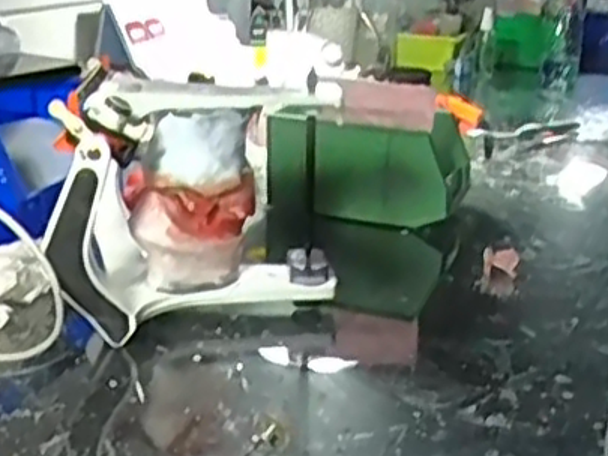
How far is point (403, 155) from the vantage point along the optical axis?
771 millimetres

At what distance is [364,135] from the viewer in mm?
779

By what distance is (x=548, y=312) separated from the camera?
61.1 centimetres

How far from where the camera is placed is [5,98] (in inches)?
29.23

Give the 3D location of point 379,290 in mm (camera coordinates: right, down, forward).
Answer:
(68, 56, 806)

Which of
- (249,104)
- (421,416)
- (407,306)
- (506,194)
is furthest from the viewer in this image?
(506,194)

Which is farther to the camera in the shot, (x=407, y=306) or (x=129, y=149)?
(x=407, y=306)

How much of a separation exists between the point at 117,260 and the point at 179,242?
87mm

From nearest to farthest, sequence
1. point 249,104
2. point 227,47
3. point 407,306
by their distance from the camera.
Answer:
1. point 249,104
2. point 407,306
3. point 227,47

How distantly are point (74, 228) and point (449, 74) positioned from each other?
125.9cm

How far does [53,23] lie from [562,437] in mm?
831

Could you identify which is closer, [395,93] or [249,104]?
[249,104]

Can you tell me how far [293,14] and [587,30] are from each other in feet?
2.086

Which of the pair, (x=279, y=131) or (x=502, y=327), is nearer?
(x=502, y=327)

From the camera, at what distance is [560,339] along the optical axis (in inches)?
22.53

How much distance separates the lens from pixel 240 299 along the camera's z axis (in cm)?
59.5

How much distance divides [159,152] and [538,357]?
26.3 cm

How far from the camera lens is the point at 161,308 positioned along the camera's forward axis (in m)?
0.574

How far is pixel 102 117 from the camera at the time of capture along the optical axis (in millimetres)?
502

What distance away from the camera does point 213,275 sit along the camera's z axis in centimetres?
58.1

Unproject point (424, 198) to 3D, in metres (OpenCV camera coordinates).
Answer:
(0.104, -0.025, 0.774)

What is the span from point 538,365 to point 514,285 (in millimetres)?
133

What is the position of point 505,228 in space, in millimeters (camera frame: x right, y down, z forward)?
(178, 1, 792)
